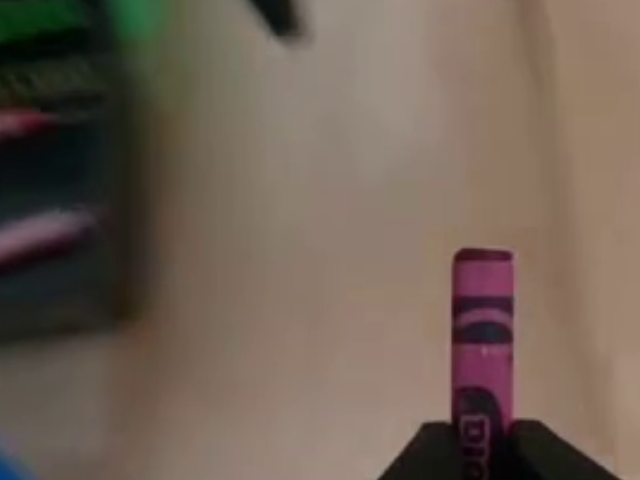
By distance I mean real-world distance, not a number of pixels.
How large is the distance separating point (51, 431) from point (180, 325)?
0.153 feet

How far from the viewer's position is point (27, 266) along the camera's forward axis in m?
0.258

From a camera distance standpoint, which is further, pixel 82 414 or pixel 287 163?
pixel 287 163

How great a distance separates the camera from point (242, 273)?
0.780 feet

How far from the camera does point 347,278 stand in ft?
0.750

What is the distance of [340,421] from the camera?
208mm

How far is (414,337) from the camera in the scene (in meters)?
0.215

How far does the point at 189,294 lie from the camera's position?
238 millimetres

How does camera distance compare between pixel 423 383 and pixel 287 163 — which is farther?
pixel 287 163

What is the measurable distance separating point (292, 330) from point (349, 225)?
0.037m

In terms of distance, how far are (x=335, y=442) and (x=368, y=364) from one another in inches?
0.93

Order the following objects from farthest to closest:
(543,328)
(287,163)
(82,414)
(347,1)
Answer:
(347,1)
(287,163)
(82,414)
(543,328)

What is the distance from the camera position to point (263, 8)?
152mm

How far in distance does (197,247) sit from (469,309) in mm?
156

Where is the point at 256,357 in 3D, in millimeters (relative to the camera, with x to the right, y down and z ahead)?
(-18, 34, 224)

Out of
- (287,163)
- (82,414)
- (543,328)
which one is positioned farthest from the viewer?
(287,163)

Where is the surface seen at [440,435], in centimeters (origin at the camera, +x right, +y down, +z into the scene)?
(1.5, 2.5, 9.5)

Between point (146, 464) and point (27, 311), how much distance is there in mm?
53

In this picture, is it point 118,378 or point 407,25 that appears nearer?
point 118,378

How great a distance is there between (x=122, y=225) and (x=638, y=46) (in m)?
0.167

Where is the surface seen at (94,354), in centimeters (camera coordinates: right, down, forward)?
(-6.6, 3.4, 23.6)

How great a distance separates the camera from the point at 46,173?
272 millimetres

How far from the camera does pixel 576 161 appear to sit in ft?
0.753
